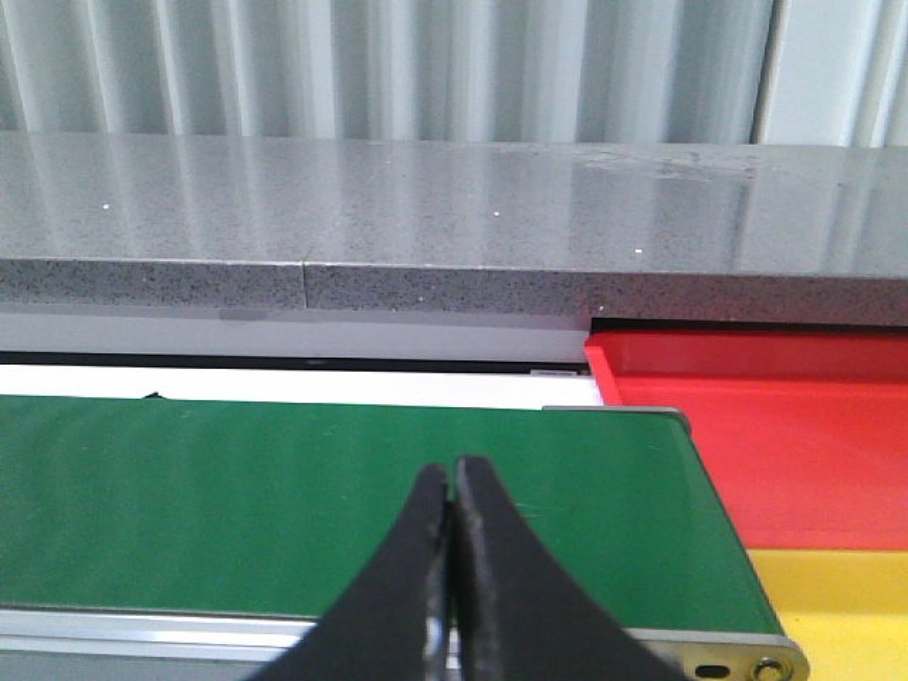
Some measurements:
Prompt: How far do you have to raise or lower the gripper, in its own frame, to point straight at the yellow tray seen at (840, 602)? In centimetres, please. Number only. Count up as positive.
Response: -17.1

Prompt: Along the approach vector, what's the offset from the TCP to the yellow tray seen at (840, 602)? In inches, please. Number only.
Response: 6.7

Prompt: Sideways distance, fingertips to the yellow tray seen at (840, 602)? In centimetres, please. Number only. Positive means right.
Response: +18.2

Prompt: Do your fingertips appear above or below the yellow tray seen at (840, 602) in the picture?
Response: above

